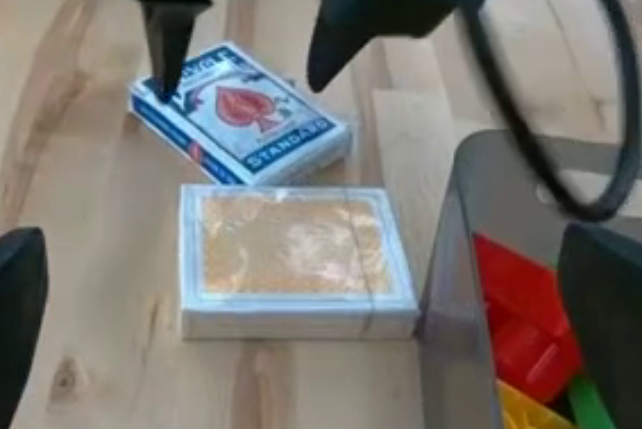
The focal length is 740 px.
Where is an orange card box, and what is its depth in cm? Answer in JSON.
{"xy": [293, 257], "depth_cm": 29.7}
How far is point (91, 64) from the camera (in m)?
0.41
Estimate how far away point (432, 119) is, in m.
0.40
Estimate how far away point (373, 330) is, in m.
0.29
